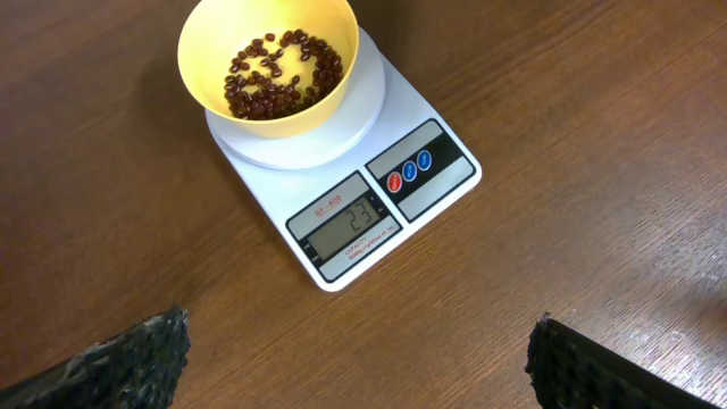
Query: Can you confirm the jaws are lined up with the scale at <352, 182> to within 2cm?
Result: No
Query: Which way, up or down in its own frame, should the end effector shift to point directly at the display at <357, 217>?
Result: Go down.
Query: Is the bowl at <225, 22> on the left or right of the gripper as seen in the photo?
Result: Left, as far as I can tell.
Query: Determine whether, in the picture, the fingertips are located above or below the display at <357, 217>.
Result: In the picture, the fingertips are below the display at <357, 217>.
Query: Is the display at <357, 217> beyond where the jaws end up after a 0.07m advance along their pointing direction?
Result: Yes
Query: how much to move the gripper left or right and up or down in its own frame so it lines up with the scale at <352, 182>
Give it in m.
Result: Shift 0.008m left and 0.034m down.
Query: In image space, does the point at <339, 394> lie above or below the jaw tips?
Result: In the photo, the point at <339, 394> is below the jaw tips.
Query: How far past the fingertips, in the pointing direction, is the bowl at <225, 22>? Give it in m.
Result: 0.226m or so.
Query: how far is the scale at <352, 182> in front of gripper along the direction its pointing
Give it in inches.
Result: 7.3in in the pointing direction.
